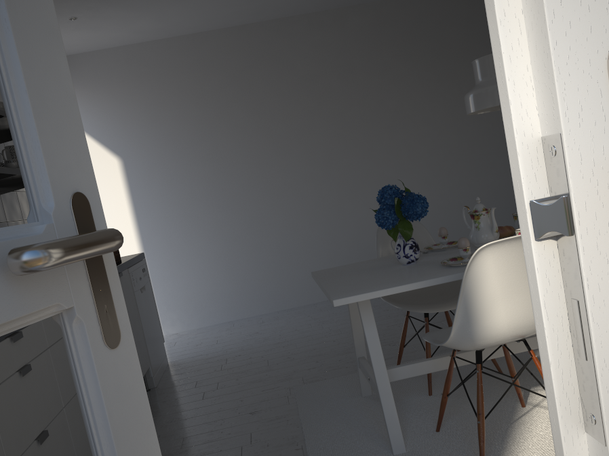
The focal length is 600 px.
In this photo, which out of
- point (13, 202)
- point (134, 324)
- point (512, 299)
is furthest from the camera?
point (13, 202)

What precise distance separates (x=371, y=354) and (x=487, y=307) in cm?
58

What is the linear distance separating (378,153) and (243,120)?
126 centimetres

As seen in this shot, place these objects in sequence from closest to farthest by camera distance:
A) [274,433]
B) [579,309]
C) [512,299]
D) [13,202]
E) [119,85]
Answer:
[579,309]
[512,299]
[274,433]
[13,202]
[119,85]

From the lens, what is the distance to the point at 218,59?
5.39 metres

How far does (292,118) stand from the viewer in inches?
215

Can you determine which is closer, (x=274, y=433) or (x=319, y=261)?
(x=274, y=433)

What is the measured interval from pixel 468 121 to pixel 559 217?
5530 millimetres

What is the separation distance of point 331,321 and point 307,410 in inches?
71.4

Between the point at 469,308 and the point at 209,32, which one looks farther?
the point at 209,32

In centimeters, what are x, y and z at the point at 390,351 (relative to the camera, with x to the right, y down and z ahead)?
(53, 75, 361)

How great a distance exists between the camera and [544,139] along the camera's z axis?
351mm

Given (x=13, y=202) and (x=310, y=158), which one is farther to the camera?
(x=310, y=158)

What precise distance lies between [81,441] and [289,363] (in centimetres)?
163

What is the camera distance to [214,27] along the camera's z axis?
531 centimetres

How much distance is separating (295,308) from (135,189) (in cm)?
179

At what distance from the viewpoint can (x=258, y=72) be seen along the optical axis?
17.8ft

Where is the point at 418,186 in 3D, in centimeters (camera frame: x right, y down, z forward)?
(106, -38, 560)

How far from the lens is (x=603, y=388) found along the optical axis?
0.34 meters

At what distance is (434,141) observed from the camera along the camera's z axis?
5.59 m

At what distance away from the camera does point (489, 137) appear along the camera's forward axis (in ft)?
18.5

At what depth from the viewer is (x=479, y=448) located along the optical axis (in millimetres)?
2031

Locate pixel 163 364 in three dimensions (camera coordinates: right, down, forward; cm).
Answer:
(-100, 97, 421)
